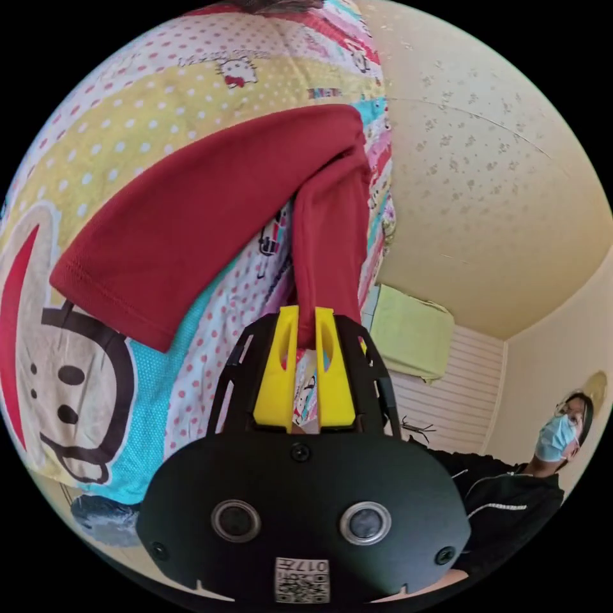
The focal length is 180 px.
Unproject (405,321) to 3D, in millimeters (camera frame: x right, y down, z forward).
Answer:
(1245, 111, 2140)

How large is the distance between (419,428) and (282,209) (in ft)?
9.53

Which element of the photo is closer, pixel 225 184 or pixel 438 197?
pixel 225 184

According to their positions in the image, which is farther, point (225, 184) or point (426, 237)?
point (426, 237)

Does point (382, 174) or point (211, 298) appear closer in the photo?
point (211, 298)

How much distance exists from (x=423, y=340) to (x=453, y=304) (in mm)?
660

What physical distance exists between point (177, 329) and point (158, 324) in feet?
0.08

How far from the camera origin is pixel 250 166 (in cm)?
15.0

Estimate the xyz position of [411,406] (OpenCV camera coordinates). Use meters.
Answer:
(1.447, 1.325, 2.117)

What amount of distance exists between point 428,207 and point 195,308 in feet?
5.40

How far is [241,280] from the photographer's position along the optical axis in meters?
0.22

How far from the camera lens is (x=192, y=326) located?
6.41 inches

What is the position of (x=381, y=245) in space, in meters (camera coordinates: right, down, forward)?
(0.565, -0.529, 1.294)

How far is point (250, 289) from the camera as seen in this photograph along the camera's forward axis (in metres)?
0.24

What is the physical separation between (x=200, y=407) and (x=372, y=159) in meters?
0.98

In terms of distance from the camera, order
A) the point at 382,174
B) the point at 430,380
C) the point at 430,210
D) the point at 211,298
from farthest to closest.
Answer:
the point at 430,380 > the point at 430,210 > the point at 382,174 > the point at 211,298

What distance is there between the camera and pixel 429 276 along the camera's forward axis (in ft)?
5.83

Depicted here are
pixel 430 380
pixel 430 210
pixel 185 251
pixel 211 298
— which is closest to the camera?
pixel 185 251

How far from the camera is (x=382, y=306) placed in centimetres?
222.6

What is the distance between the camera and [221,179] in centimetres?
13.2

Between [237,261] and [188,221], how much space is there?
80mm

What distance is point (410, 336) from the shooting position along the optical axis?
6.824ft

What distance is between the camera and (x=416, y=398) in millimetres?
2142
